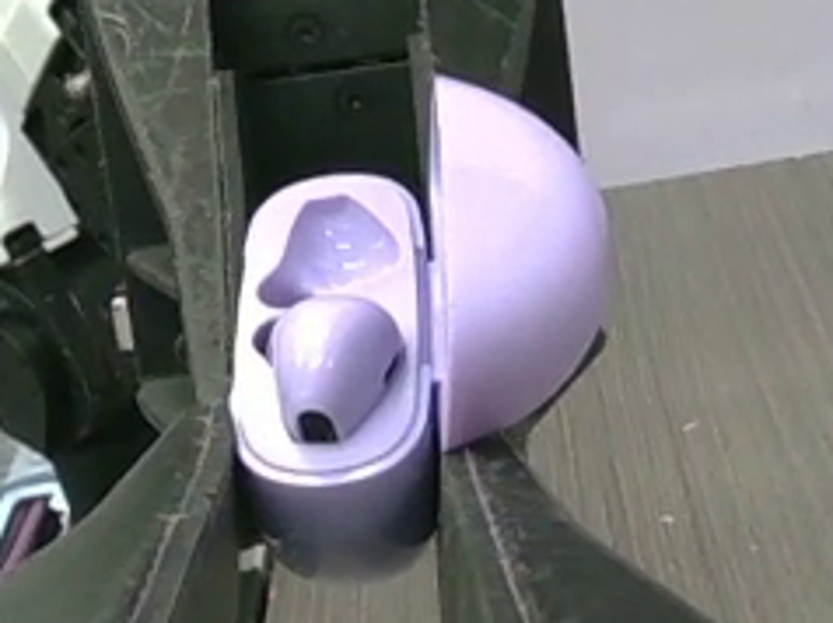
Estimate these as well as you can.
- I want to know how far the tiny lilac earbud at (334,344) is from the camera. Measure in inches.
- 5.3 in
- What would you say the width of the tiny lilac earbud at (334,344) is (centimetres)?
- 1.3 cm
